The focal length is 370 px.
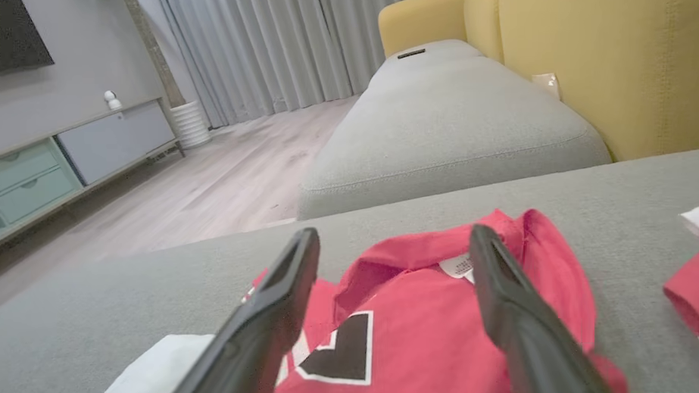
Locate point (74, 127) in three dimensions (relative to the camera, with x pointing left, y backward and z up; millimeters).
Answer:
(1592, -2311, 399)

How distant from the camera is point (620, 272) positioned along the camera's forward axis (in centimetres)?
22.5

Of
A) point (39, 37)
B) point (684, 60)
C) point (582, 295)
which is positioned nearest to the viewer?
point (582, 295)

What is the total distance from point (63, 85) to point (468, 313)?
10.932 feet

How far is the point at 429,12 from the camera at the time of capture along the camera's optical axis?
261.7 cm

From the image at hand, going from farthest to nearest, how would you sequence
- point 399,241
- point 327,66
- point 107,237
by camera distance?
point 327,66, point 107,237, point 399,241

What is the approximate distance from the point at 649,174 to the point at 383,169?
39.4 centimetres

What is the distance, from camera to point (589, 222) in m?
0.28

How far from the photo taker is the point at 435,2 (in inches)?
101.41

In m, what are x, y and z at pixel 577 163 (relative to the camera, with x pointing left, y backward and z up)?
(-0.366, -0.565, 0.053)

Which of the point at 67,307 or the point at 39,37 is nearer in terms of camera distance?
the point at 67,307

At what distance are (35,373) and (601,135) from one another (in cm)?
80.9

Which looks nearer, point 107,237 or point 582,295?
point 582,295

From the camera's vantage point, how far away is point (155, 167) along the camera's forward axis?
3155 millimetres

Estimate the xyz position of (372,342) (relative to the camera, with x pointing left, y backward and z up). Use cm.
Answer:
(-1.3, -19.6, -7.8)

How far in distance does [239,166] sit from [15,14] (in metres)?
1.62

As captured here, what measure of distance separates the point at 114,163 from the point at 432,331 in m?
2.82

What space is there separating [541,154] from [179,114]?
3335mm

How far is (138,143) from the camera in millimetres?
2766

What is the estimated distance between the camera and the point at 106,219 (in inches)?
85.59

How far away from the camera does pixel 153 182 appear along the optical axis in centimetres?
270.2

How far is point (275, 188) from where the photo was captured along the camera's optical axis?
6.039 ft
